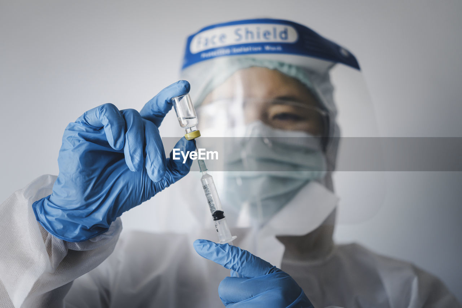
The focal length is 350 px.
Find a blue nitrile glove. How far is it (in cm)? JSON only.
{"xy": [110, 168], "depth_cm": 30.1}
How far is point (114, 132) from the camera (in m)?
0.270
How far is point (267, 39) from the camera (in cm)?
44.0
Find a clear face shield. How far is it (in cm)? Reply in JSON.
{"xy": [278, 130], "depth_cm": 43.8}
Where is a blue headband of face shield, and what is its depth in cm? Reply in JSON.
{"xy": [263, 42], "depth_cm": 44.0}
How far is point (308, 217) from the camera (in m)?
0.445
